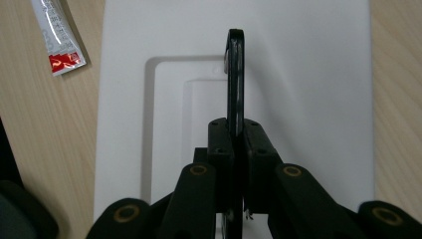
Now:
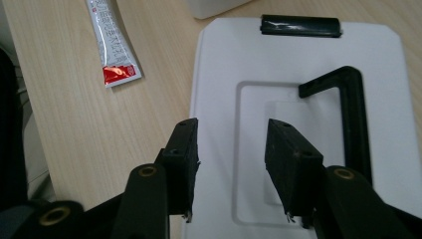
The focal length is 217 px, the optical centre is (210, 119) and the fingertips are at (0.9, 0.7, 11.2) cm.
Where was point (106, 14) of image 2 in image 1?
[46, 0]
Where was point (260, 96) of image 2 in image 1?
[178, 73]
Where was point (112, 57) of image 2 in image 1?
[56, 45]
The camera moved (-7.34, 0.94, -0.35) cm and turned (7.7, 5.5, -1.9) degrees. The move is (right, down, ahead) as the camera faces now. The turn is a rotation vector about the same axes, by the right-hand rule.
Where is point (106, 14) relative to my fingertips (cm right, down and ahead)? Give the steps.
In image 1: (46, 0)
Lens distortion: small
With the camera's turn undone = (46, 0) rotated by (-7.7, -5.5, 1.9) degrees = (27, 22)
Parallax in x = 27 - 106 = -79 px
Pixels from centre = 27 - 210 = -183 px
Depth = (focal length * move right - pixels from centre * move ahead) / parallax = (217 * (-7.34) - (-183) * (-0.35)) / (-79) = (-1592.78 - 64.05) / (-79) = -1656.83 / (-79) = 21.0 cm
Right of the camera = (x - centre x) * depth / focal length = (106 - 210) * 21.0 / 217 = -10.1 cm
Down from the camera = (y - centre y) * depth / focal length = (14 - 119) * 21.0 / 217 = -10.2 cm
Offset = (right, down, depth) - fingertips = (-10.1, -10.2, 21.0) - (0.9, 0.7, 11.2) = (-11.0, -10.9, 9.8) cm
If I closed now, would that point be between the fingertips? no
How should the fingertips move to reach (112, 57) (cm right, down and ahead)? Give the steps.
In image 1: (56, 45)
Lens distortion: small
With the camera's turn undone = (56, 45) rotated by (-7.7, -5.5, 1.9) degrees = (32, 67)
Parallax in x = 32 - 112 = -80 px
Pixels from centre = 32 - 210 = -178 px
Depth = (focal length * move right - pixels from centre * move ahead) / parallax = (217 * (-7.34) - (-178) * (-0.35)) / (-80) = (-1592.78 - 62.3) / (-80) = -1655.08 / (-80) = 20.7 cm
Right of the camera = (x - centre x) * depth / focal length = (112 - 210) * 20.7 / 217 = -9.3 cm
Down from the camera = (y - centre y) * depth / focal length = (57 - 119) * 20.7 / 217 = -5.9 cm
Offset = (right, down, depth) - fingertips = (-9.3, -5.9, 20.7) - (0.9, 0.7, 11.2) = (-10.2, -6.6, 9.5) cm
If I closed now, would that point be between the fingertips? no
